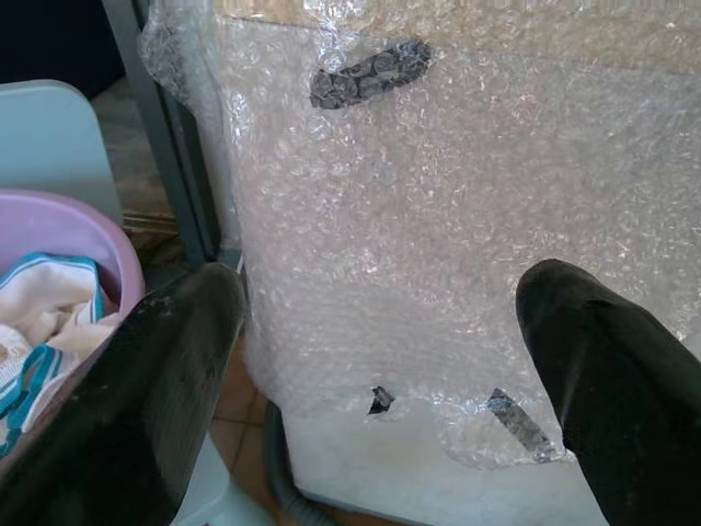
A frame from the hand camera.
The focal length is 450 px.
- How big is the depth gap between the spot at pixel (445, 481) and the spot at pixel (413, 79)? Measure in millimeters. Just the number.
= 326
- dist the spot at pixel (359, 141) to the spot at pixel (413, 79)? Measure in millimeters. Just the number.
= 37
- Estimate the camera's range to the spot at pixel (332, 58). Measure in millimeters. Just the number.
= 193
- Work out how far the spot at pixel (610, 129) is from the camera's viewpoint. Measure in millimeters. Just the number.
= 188
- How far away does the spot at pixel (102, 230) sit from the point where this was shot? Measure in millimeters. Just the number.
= 361
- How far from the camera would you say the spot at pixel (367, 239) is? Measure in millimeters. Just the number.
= 241
